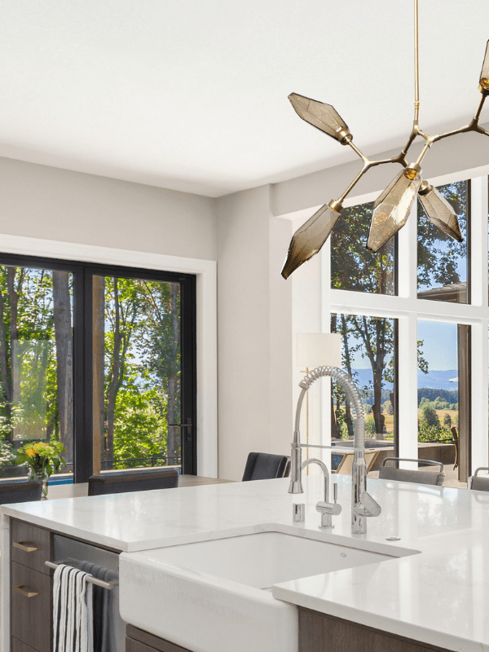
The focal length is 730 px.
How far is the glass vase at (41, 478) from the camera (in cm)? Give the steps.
Edge pixels: (44, 467), (44, 496)
Physical size ≈ 18.9 cm
Size in the image = 496 − 467 = 29 px
Depth = focal length × physical size ÷ size in the image = 730 × 18.9 ÷ 29 = 475.8 cm
